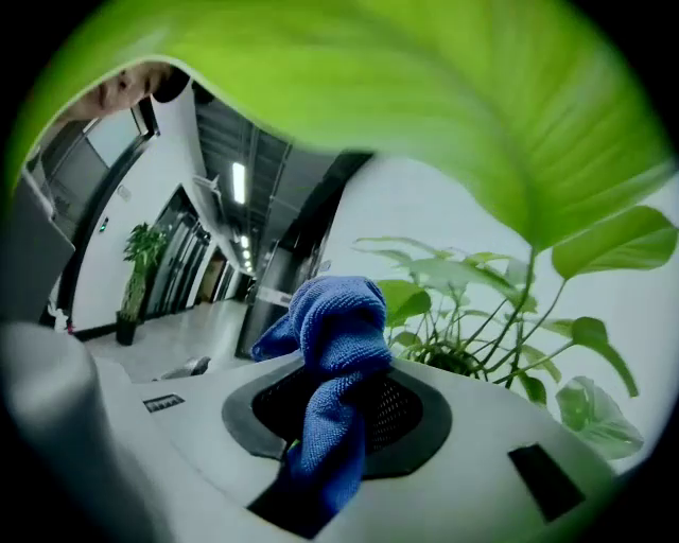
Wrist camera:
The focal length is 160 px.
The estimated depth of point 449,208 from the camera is 675 millimeters.
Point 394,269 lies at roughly 873 millimeters from the camera.
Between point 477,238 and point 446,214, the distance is 218 millimeters.
